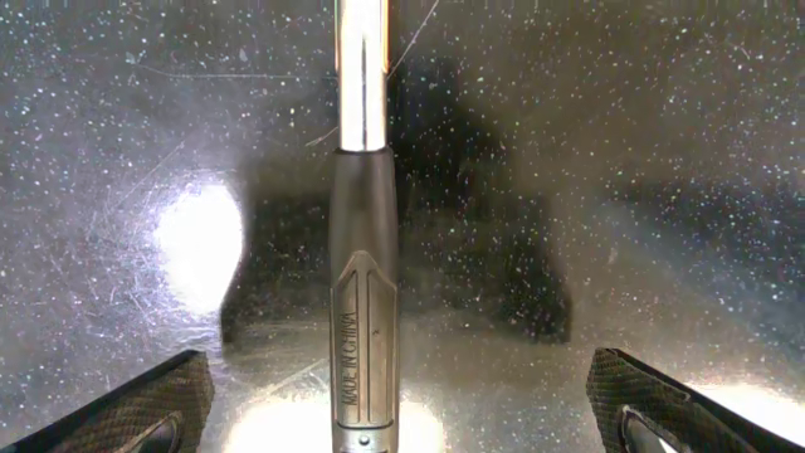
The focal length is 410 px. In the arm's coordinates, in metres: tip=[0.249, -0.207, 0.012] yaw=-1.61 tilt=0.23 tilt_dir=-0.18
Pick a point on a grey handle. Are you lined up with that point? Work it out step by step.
Grey handle: pixel (365, 313)
Going straight down, the gripper lands at: (401, 349)
Error right in the picture ≈ -0.008 m
Error up in the picture ≈ 0.012 m
Picture right, in the arm's axes = (cos(yaw), sin(yaw)) = (cos(-1.61), sin(-1.61)) = (-0.039, -0.999)
Picture up, in the arm's axes = (-sin(yaw), cos(yaw)) = (0.999, -0.039)
Move = error right × picture right + error up × picture up = -0.008 × (-0.039, -0.999) + 0.012 × (0.999, -0.039) = (0.012, 0.008) m
Goal = tip + move = (0.249, -0.207) + (0.012, 0.008) = (0.261, -0.199) m
Distance to move = √(0.012² + 0.008²) = 0.014 m
Lined up (within 0.02 m)? 0.014 < 0.02, so yes
